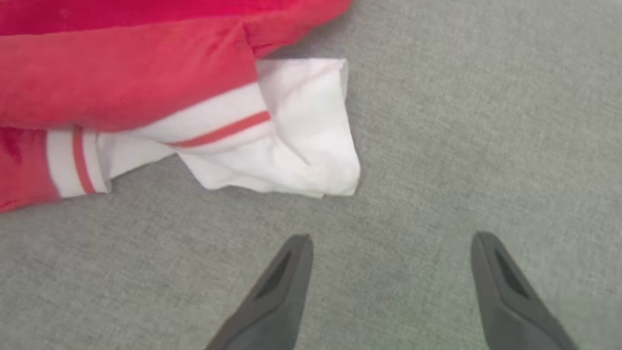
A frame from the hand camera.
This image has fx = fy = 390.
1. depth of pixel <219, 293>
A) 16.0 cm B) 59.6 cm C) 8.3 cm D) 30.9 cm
A
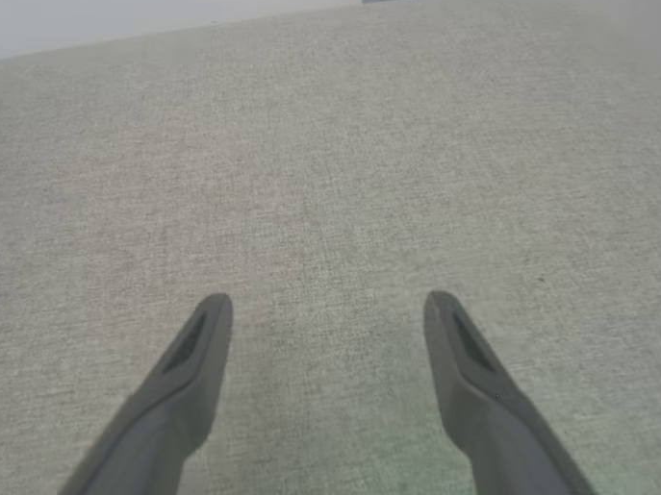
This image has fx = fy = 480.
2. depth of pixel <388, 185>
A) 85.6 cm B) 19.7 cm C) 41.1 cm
B
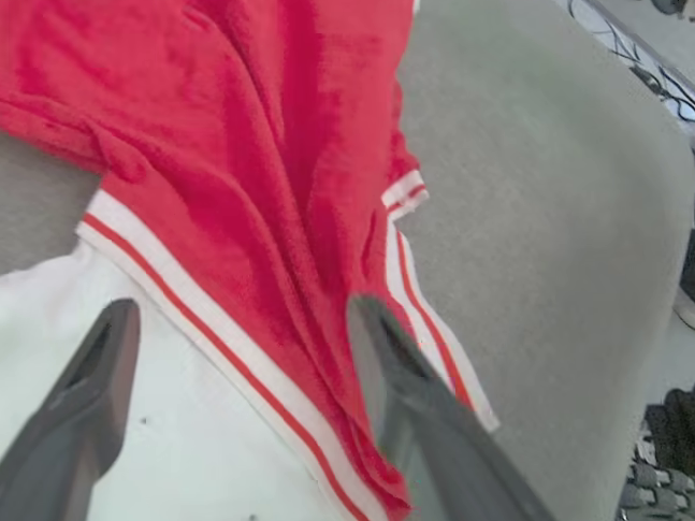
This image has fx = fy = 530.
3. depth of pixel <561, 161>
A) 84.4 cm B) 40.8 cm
B
